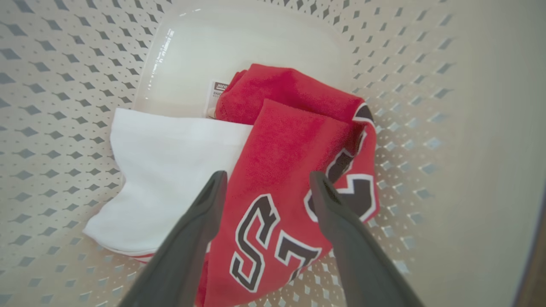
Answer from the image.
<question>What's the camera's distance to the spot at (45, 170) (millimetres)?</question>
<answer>Approximately 126 mm.</answer>
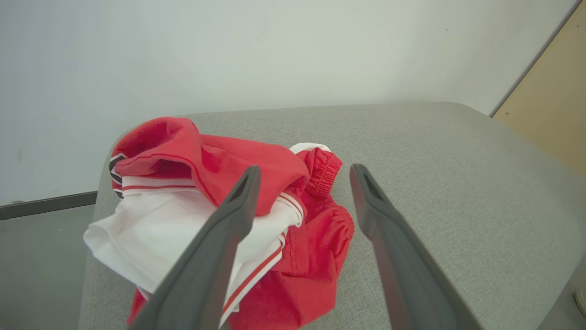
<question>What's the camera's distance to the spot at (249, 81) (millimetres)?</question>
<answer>Approximately 523 mm.</answer>
